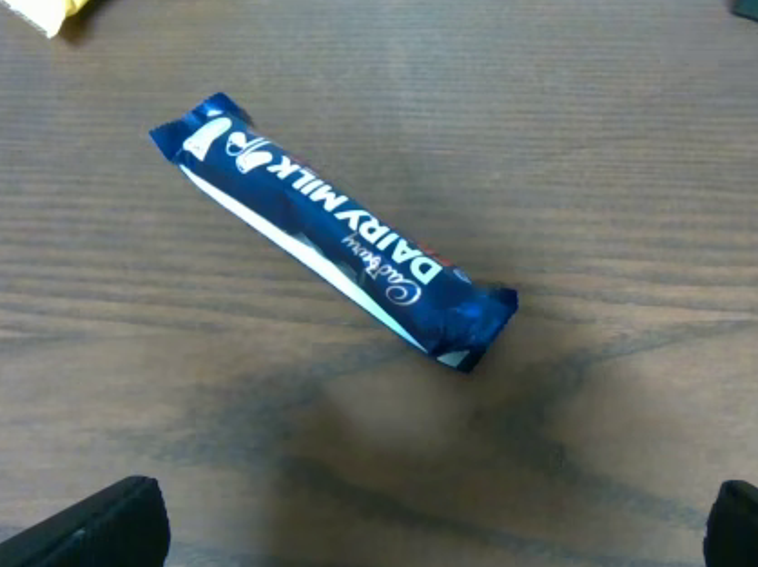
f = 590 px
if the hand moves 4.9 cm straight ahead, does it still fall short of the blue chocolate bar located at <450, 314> Yes.
